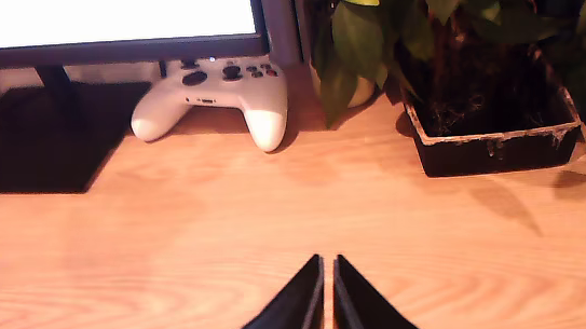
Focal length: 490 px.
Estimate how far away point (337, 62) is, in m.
0.438
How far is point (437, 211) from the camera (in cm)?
38.0
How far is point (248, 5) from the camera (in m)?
0.351
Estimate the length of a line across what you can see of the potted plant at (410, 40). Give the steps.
True size ~ 18.6 cm
Edges: (315, 40), (540, 40)
Size in pixels = 540 - 315 = 225 px
